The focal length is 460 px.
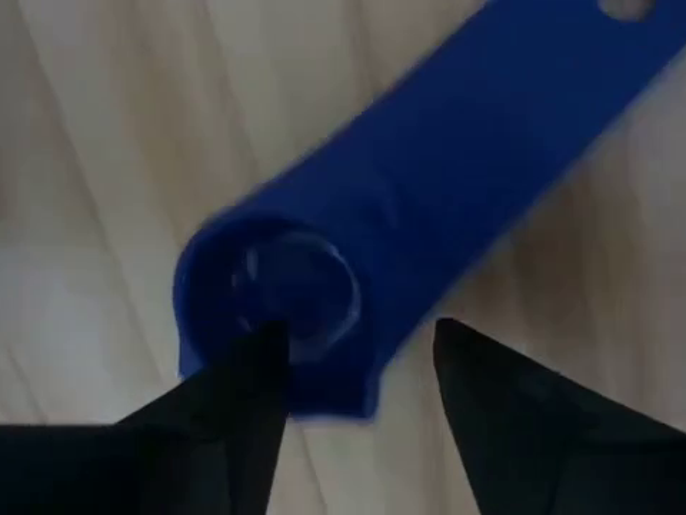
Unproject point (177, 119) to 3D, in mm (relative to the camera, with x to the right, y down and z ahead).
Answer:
(-39, -33, 109)

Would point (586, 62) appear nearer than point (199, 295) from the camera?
Yes

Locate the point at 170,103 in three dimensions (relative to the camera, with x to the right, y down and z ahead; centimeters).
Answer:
(-4.1, -3.6, 10.8)

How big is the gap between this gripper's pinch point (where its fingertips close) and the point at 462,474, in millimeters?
40

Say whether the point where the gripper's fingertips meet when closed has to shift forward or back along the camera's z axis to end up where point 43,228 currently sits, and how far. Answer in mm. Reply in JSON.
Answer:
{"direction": "forward", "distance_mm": 22}

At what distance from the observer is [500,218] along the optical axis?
82mm

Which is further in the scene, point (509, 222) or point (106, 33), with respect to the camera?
point (106, 33)

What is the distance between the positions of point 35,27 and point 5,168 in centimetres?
4.1

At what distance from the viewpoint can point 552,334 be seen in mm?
98

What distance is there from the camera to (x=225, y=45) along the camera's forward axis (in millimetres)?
101

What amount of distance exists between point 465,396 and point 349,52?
7.2 cm

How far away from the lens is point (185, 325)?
10.1cm

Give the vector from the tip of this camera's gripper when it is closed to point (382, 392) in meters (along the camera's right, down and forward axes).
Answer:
(0.002, 0.013, 0.004)

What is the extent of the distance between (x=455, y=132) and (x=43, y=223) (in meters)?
0.118

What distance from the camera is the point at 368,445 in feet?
0.391

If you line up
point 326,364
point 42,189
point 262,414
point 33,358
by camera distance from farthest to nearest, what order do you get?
point 33,358 > point 42,189 > point 326,364 > point 262,414

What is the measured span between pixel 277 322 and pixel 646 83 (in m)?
0.079

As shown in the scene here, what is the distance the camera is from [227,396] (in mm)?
66

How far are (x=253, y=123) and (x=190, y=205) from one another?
27 millimetres

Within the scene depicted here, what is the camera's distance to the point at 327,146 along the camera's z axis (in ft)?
0.283

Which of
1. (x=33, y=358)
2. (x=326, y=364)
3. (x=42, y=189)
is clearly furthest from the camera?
(x=33, y=358)

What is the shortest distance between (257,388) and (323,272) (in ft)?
0.111

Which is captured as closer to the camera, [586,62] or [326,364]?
[586,62]

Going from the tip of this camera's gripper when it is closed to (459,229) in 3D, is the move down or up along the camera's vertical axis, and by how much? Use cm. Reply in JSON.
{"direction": "up", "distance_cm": 2.5}

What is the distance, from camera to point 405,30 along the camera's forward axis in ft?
0.294

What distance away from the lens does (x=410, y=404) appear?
11.2cm

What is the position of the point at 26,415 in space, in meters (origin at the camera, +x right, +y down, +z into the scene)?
(-0.112, 0.056, 0.158)
